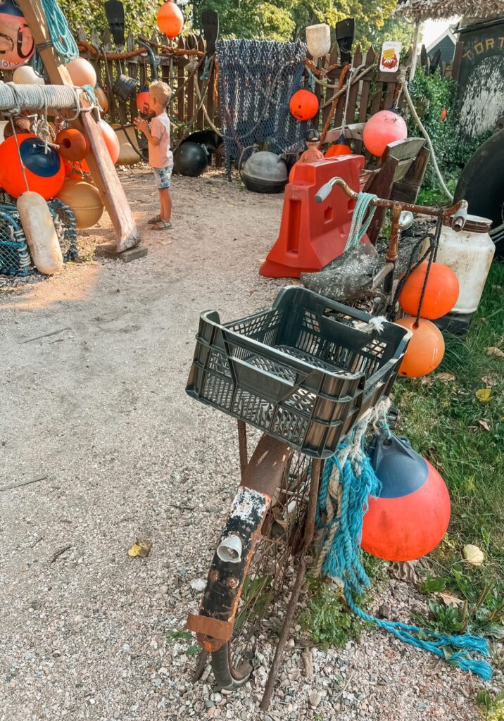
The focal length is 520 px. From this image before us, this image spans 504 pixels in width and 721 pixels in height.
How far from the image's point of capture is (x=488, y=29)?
8.55 metres

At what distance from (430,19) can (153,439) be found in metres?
8.79

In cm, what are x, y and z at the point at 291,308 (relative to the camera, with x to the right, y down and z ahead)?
(15, -20, 201)

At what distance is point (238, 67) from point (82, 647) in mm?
9811

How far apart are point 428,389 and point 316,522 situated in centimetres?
202

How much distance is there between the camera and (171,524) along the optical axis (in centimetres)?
254

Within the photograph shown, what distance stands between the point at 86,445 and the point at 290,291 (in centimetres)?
175

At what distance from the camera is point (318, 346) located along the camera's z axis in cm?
198

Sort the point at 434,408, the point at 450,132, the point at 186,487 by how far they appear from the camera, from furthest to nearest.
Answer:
the point at 450,132
the point at 434,408
the point at 186,487

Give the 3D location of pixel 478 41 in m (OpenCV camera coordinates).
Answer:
(3.88, -5.46, 8.84)

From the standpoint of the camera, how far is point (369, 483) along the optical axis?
1764mm

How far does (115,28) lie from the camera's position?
32.3ft

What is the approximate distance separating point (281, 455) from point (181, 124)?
34.1ft

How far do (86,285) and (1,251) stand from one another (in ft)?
2.80

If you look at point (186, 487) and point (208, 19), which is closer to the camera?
point (186, 487)

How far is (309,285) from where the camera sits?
11.0 feet

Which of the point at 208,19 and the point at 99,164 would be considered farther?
the point at 208,19

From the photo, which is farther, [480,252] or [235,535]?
[480,252]

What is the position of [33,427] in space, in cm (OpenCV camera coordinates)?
(-136, 41, 321)

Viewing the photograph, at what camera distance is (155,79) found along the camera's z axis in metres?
10.0

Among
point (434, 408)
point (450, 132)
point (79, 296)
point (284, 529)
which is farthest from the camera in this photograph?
point (450, 132)

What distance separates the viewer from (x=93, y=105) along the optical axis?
18.5ft

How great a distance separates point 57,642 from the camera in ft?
6.54
